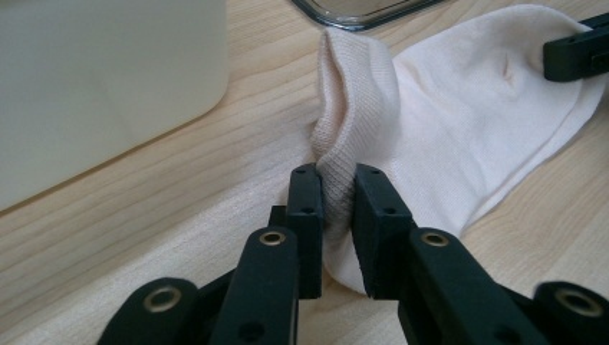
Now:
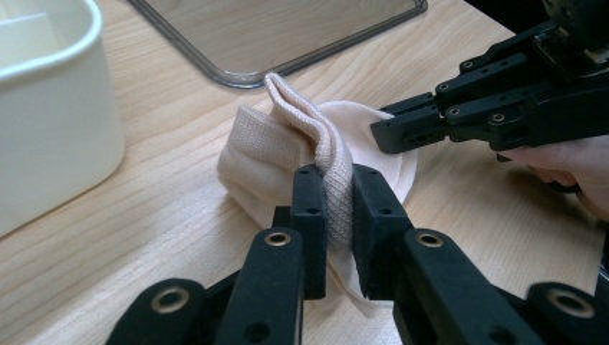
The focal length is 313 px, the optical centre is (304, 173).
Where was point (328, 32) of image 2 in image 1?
out of view
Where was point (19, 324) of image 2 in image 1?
[131, 240]
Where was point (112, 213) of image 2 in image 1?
[214, 146]
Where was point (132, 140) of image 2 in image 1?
[234, 76]
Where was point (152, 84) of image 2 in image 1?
[254, 23]
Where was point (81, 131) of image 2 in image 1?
[194, 46]
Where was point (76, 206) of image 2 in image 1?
[181, 136]
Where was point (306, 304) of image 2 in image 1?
hidden
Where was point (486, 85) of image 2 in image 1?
out of view
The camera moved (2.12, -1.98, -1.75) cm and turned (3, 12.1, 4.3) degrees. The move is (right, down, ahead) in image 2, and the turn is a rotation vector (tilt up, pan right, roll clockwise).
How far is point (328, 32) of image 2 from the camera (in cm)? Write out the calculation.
In image 1: out of view, so can't triangulate
Depth ≈ 28.4 cm
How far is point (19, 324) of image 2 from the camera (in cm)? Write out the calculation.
In image 1: (131, 240)
Lens distortion: small
Without the rotation = (131, 240) rotated by (-3, -12.1, -4.3) degrees = (36, 287)
Disparity in y = 287 − 324 = -37 px
Pixels from centre = 287 − 173 = 114 px
Depth = (focal length × move down − pixels from centre × move ahead) / disparity = (313 × (-1.98) − 114 × (-1.75)) / (-37) = (-619.74 − (-199.5)) / (-37) = -420.24 / (-37) = 11.4 cm
